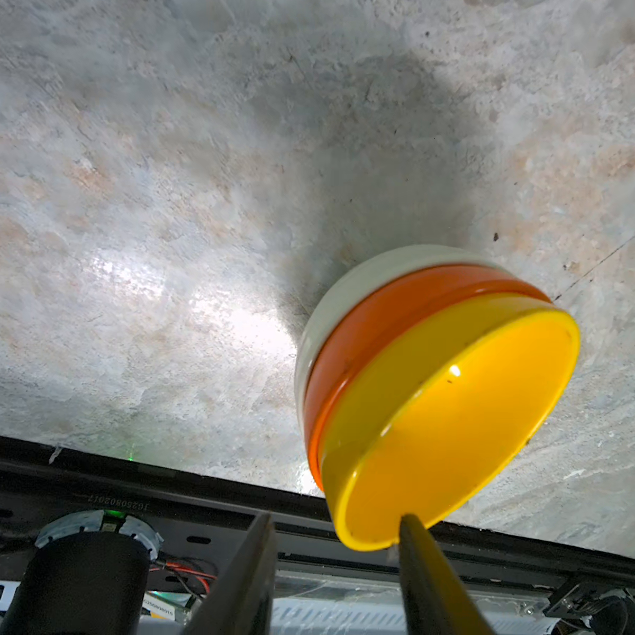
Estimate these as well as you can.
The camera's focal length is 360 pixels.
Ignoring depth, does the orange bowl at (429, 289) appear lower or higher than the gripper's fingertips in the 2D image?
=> higher
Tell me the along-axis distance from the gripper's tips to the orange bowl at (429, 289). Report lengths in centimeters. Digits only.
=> 4.7
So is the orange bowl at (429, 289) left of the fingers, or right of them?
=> right
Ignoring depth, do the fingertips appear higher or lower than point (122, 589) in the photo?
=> higher
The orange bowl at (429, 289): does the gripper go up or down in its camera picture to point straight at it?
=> up
